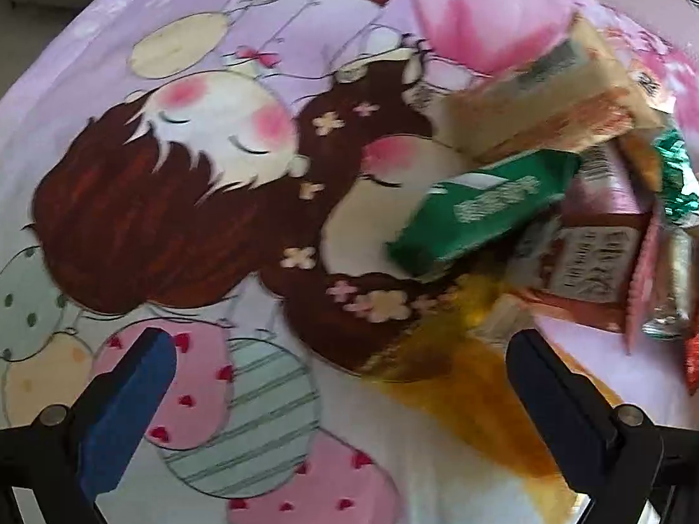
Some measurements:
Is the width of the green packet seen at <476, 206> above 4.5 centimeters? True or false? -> False.
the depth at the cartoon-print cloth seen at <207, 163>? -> Around 18.8 centimeters.
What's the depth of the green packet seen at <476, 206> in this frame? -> Around 14.3 centimeters.
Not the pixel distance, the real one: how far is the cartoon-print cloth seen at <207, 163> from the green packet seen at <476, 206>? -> Around 12.9 centimeters.
